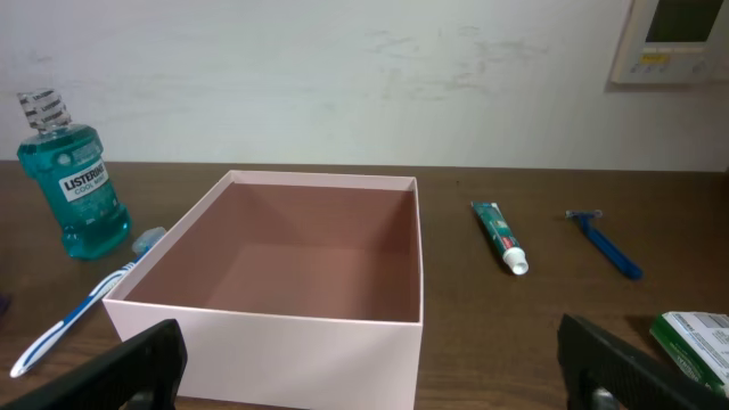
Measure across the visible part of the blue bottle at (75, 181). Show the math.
True size ≈ 17.6 cm
Edges: (30, 92), (111, 249)
Size in the image = √((111 - 30)² + (249 - 92)²) = 177 px
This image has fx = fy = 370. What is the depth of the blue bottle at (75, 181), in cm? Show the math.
Depth = focal length · true size / size in the image = 370 · 17.6 / 177 = 36.8 cm
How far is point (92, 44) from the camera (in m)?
0.560
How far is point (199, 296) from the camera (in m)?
0.331
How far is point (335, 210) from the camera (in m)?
0.393
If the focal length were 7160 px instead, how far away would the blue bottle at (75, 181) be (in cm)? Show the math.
Depth = focal length · true size / size in the image = 7160 · 17.6 / 177 = 712.0 cm
